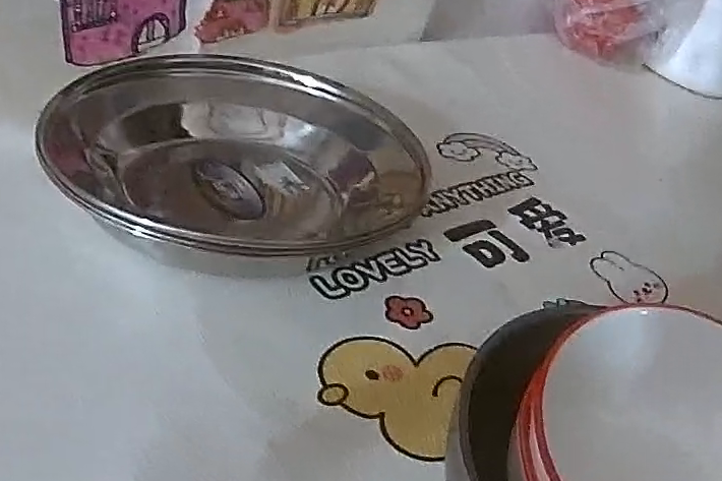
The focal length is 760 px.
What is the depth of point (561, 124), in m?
0.47
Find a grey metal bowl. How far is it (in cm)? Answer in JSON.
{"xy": [230, 163], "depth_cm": 34.6}
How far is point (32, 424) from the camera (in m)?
0.23
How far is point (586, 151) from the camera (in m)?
0.45
